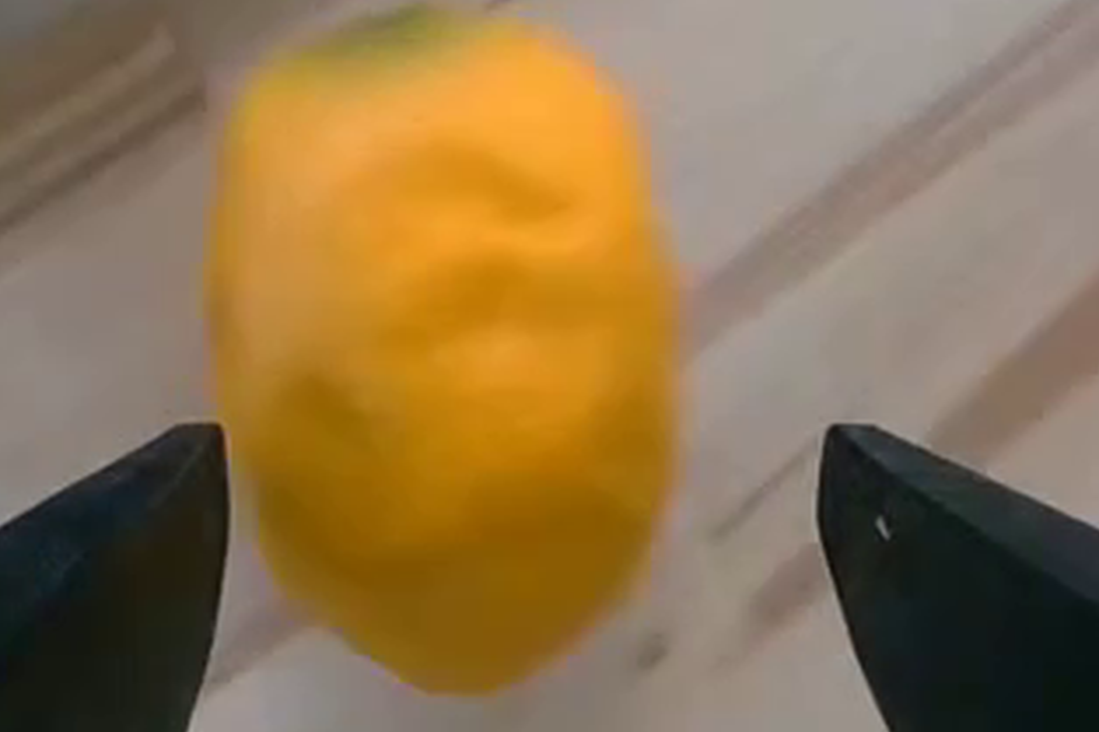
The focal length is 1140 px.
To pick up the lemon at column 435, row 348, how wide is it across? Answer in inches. 1.9 in
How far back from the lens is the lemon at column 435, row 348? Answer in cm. 10.8 cm
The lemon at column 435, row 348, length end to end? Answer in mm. 73 mm
